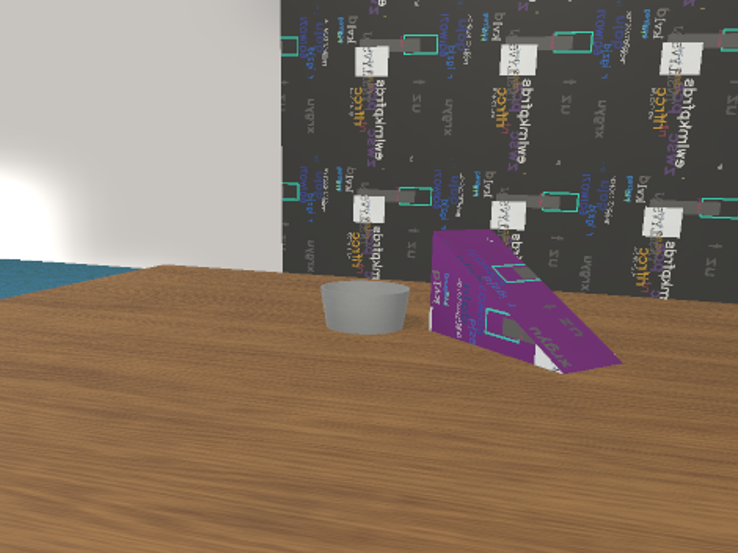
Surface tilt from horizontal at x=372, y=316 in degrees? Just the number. 81
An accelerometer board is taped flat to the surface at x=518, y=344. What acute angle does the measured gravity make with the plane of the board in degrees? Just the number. 0
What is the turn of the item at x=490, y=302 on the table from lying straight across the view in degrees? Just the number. 58
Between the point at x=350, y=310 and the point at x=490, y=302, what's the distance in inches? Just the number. 3.4
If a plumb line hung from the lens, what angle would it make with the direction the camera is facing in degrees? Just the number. 82
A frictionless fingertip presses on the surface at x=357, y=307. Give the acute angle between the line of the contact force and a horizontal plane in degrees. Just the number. 9
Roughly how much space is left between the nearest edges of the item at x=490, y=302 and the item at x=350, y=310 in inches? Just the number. 0.5
